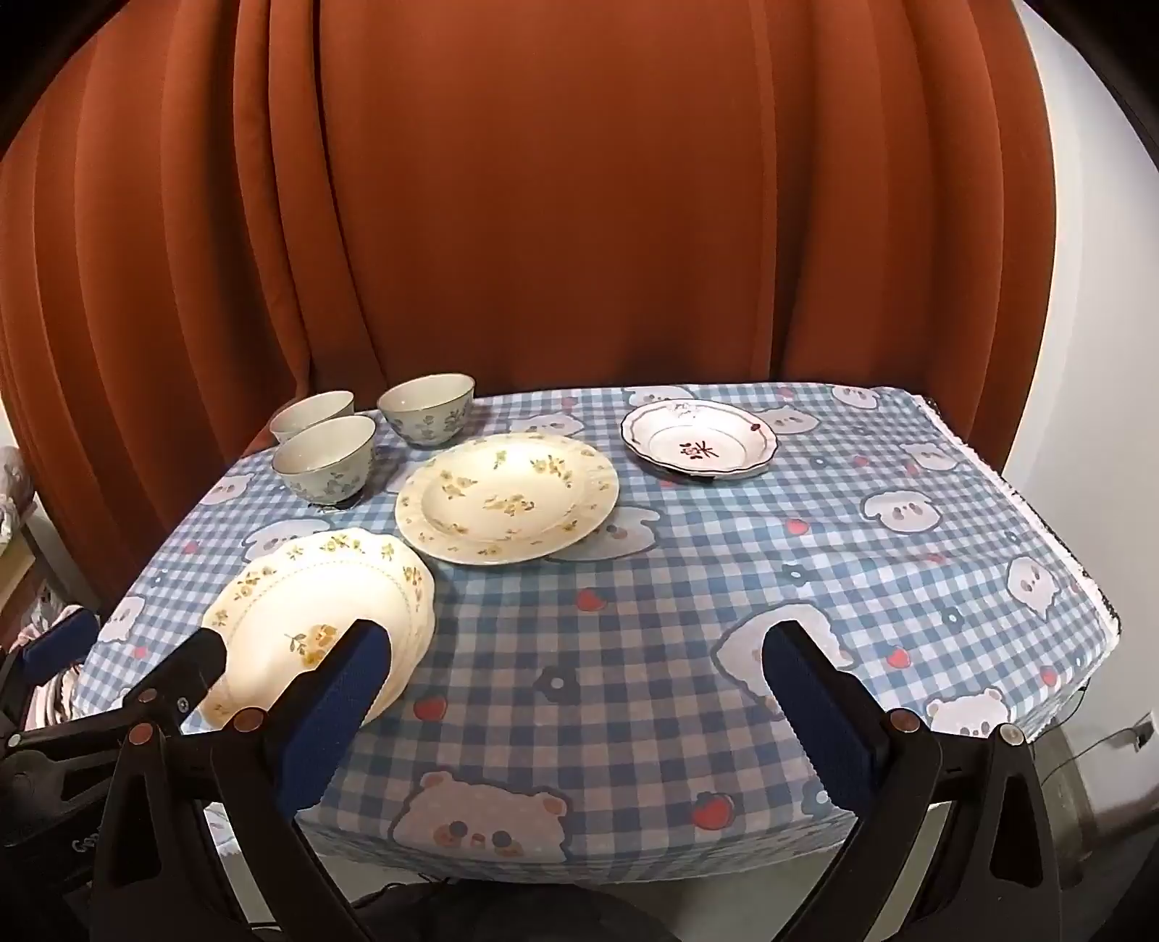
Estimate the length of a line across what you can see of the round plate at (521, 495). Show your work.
Actual size: about 20.4 cm
Edge pixels: (395, 509), (617, 487)
Size in pixels = sqrt((617 - 395)^2 + (509 - 487)^2) = 223 px
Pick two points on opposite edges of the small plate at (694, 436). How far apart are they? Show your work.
Actual size: about 17.5 cm
Edge pixels: (621, 425), (775, 449)
Size in pixels = sqrt((775 - 621)^2 + (449 - 425)^2) = 156 px
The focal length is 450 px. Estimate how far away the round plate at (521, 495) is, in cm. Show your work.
Distance = focal length * actual size / size in pixels = 450 * 20.4 / 223 = 41.2 cm
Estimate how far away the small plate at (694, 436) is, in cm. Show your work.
Distance = focal length * actual size / size in pixels = 450 * 17.5 / 156 = 50.5 cm
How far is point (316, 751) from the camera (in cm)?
6.4
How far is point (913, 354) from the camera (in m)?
0.62
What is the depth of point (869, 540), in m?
0.36
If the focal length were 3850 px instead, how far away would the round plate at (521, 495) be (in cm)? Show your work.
Distance = focal length * actual size / size in pixels = 3850 * 20.4 / 223 = 352.2 cm
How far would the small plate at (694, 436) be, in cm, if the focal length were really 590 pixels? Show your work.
Distance = focal length * actual size / size in pixels = 590 * 17.5 / 156 = 66.2 cm
